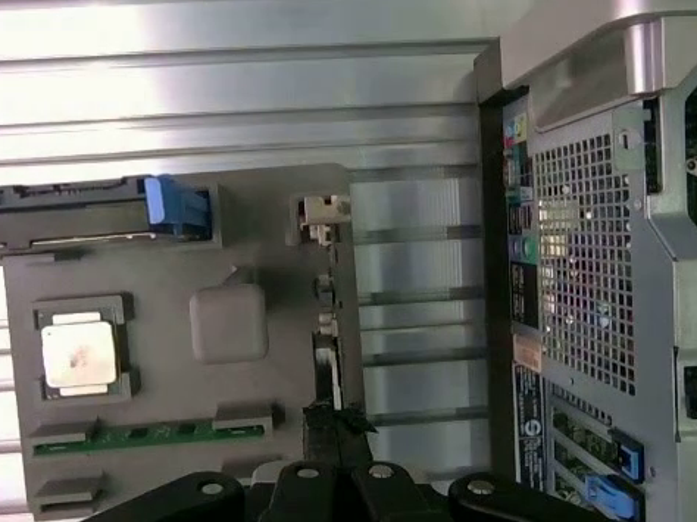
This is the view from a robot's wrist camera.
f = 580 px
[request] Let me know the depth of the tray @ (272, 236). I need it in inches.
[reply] About 14.3 inches from the camera.
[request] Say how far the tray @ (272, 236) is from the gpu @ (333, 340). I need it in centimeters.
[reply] That's roughly 9.5 centimeters.
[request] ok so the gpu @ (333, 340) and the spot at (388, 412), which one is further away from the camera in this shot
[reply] The spot at (388, 412) is farther.
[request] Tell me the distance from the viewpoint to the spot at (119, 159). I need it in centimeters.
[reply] The camera is 35.7 centimeters from the spot at (119, 159).
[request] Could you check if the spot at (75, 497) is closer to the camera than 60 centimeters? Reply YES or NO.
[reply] YES
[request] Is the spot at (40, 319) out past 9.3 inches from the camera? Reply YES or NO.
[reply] YES
